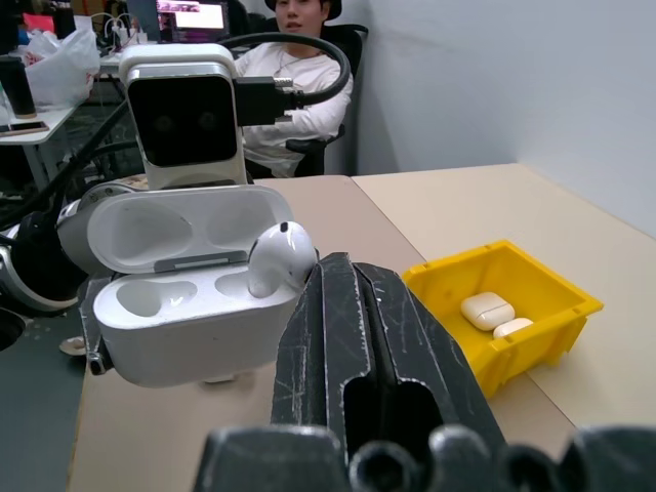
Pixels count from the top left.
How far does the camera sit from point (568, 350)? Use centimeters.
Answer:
35.7 centimeters.
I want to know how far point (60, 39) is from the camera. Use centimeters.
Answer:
130.7 centimeters.
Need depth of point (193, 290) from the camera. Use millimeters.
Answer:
106 millimeters.
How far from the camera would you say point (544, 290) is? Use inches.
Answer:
15.3 inches.
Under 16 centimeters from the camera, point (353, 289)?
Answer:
Yes.
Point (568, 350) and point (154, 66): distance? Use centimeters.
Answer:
38.5 centimeters.
